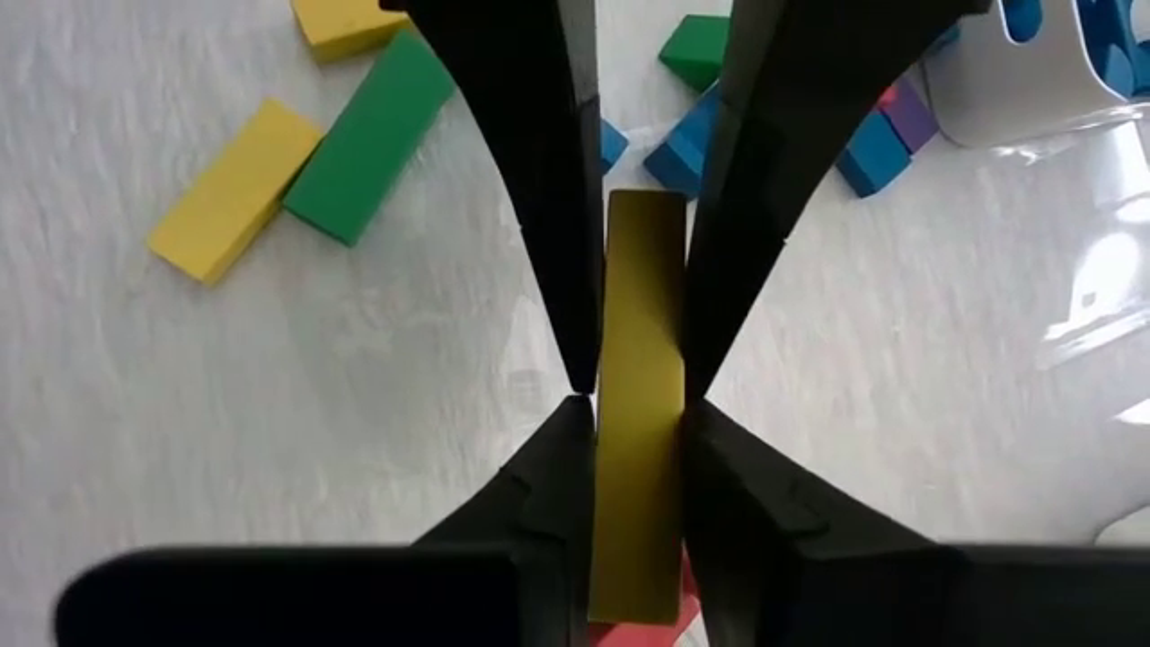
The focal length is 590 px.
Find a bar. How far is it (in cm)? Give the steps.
Pixel: (645, 270)
Edge pixels: (600, 405), (684, 409)
Apparent span = √((684 - 600)² + (409 - 405)²) = 84 px
Real span ≈ 1.4 cm
Depth = focal length · real span / apparent span = 590 · 1.4 / 84 = 9.8 cm
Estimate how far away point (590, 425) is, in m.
0.090
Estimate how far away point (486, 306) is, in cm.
26.4
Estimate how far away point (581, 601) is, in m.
0.076
